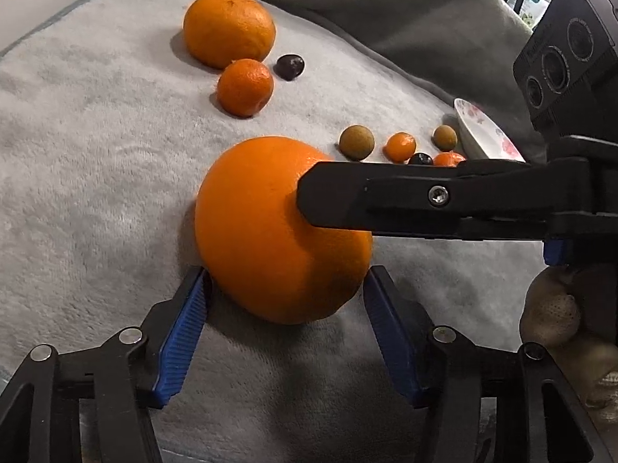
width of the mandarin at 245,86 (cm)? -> I'd put it at 3.4 cm.
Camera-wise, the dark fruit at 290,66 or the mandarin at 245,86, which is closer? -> The mandarin is closer to the camera.
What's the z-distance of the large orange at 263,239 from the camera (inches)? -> Roughly 3.9 in.
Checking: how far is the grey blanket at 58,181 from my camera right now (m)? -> It's roughly 0.116 m from the lens.
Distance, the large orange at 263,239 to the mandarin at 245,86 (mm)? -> Just about 118 mm.
